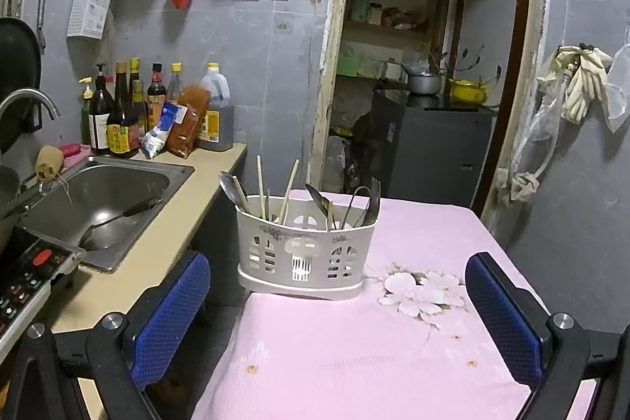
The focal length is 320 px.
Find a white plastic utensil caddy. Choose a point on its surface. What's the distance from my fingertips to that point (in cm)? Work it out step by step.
Where the fingertips would meet: pixel (337, 247), depth ≈ 13.1 cm
White plastic utensil caddy: pixel (304, 256), depth ≈ 39.4 cm
Ahead = object depth - fingertip depth = 39.4 - 13.1 = 26.3 cm
Right of the fingertips ≈ -4.3 cm
Down from the fingertips ≈ 8.4 cm
Distance = √(ahead² + right² + down²) = √(26.3² + (-4.3)² + 8.4²) = 27.9 cm
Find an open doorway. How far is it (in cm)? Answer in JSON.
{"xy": [424, 94], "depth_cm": 163.2}
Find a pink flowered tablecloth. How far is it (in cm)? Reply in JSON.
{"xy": [369, 360], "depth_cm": 32.9}
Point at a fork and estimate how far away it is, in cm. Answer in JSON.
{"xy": [373, 200], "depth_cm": 41.4}
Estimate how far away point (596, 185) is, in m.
0.728
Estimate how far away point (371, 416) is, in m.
0.253
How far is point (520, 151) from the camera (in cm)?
92.1
